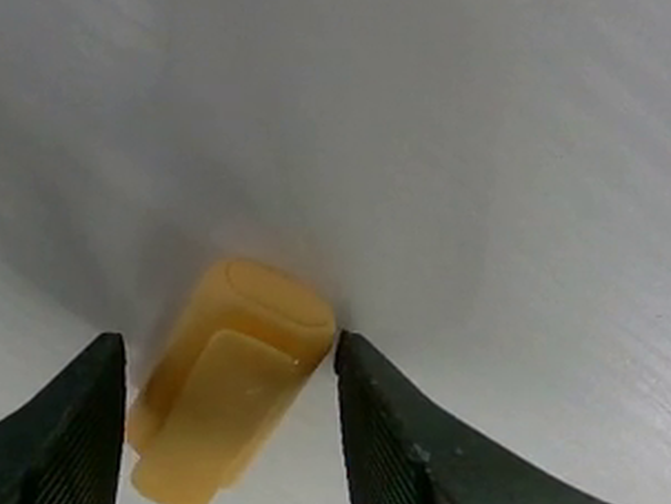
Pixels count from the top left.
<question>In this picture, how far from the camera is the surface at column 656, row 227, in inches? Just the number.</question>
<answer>5.4</answer>
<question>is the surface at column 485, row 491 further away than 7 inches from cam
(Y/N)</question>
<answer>N</answer>
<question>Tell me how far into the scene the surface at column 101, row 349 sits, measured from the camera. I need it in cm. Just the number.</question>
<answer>13.1</answer>
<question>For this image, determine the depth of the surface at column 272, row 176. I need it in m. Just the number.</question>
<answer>0.135</answer>
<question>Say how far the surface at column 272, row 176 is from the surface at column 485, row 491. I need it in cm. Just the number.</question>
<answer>6.6</answer>
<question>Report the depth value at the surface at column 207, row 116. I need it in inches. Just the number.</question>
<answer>5.1</answer>
